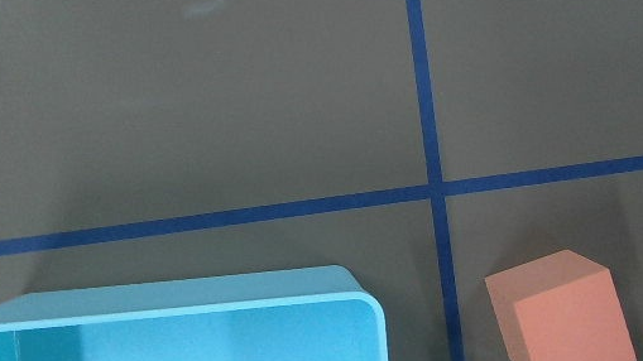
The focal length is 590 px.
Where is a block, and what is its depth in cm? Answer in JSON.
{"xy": [556, 304], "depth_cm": 35.5}
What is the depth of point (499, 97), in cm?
41.3
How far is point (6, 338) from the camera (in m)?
0.377
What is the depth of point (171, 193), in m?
0.399
